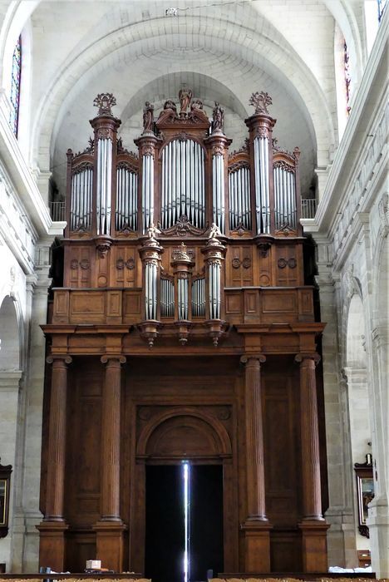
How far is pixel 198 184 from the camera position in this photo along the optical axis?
2278cm

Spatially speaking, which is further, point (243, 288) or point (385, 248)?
point (243, 288)

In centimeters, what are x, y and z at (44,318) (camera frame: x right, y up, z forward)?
(-366, -68, 2230)

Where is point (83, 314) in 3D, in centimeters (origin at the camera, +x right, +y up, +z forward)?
(-265, -56, 2180)

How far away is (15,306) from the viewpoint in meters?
21.0

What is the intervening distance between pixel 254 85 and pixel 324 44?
2937 millimetres

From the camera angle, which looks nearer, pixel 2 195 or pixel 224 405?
pixel 2 195

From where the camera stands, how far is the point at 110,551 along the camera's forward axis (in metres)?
20.1

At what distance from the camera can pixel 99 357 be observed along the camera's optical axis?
853 inches

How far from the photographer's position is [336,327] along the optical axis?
872 inches

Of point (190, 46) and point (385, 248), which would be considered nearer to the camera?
point (385, 248)

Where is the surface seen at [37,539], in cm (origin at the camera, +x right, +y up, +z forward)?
(-360, -570, 2098)

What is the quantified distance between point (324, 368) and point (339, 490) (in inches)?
114

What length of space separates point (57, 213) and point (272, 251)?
5.78m

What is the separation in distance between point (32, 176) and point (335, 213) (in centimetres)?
738

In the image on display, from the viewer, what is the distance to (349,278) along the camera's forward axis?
67.1 feet

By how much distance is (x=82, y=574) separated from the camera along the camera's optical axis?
709 inches

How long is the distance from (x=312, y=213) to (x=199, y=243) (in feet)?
11.9

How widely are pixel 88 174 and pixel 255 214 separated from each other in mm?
4320

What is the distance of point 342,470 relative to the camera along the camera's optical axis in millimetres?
21297

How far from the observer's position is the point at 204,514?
899 inches
